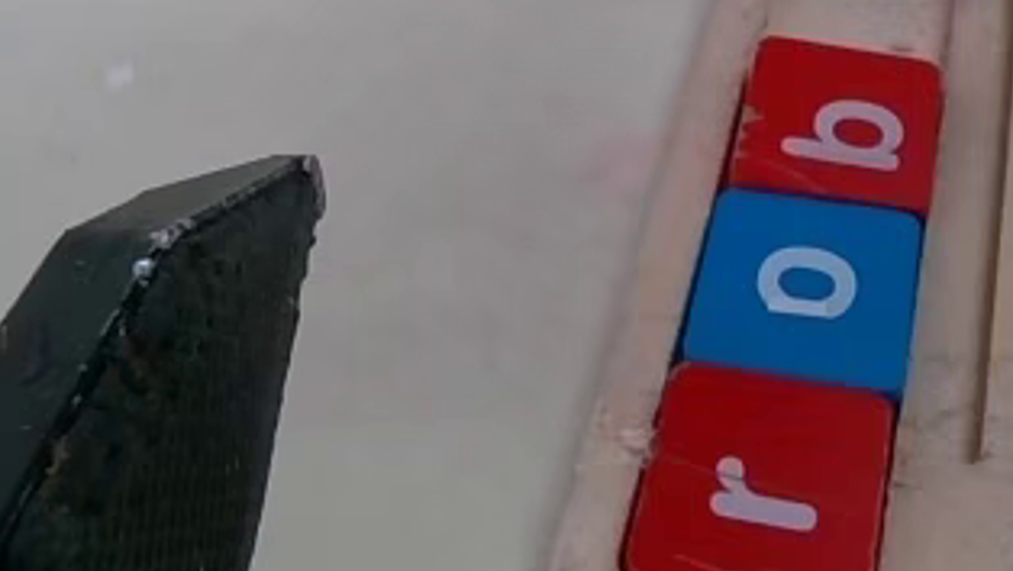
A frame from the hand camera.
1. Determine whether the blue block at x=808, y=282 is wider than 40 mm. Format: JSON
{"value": false}
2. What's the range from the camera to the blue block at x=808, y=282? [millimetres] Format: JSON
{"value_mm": 178}
